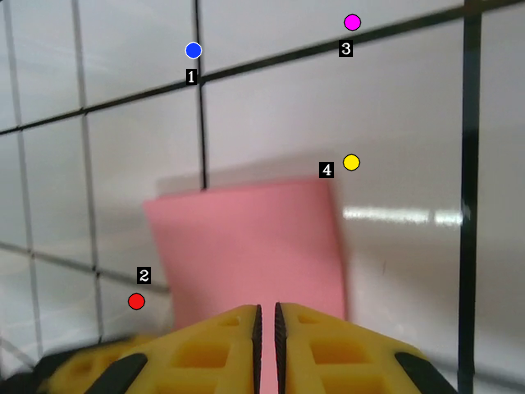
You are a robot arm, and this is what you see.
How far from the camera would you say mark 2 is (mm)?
183
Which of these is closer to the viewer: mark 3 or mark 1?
mark 3
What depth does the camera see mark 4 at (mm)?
106
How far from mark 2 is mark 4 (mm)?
145
